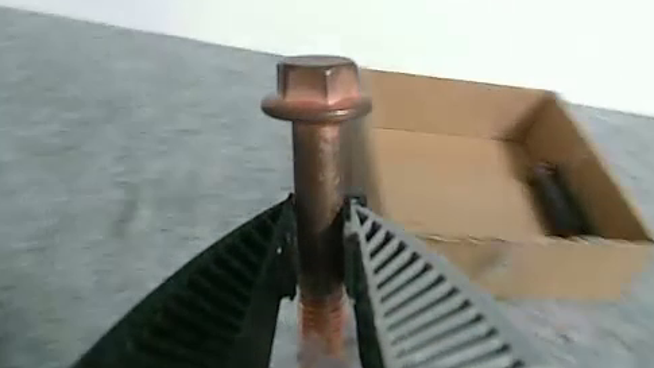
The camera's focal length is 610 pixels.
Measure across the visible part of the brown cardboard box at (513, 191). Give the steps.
Real size ≈ 15.5 cm
Endpoints: (356, 173), (631, 206)
Size in pixels = sqrt((631 - 356)^2 + (206 - 173)^2) = 277 px
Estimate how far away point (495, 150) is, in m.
0.444
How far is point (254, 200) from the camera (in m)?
0.361
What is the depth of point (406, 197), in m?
0.385
